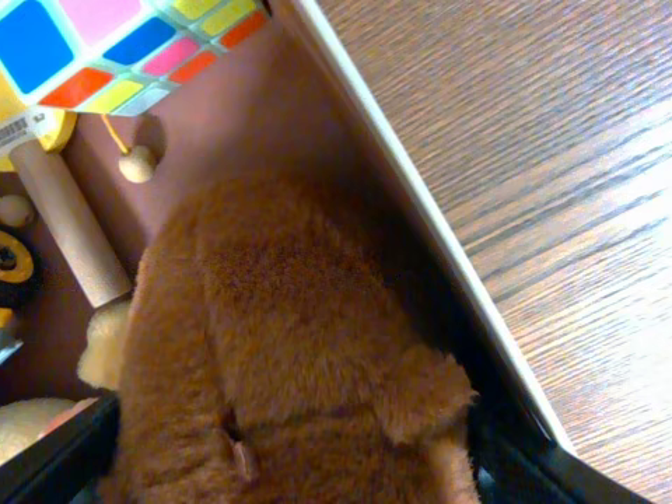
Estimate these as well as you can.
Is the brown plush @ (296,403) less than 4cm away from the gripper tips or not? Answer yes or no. yes
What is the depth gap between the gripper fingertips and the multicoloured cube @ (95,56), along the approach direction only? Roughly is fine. approx. 4cm
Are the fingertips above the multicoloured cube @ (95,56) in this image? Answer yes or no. no
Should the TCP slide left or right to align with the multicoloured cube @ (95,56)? left
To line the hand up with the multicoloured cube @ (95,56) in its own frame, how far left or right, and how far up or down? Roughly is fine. left 4cm, then up 7cm
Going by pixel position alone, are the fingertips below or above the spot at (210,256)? below
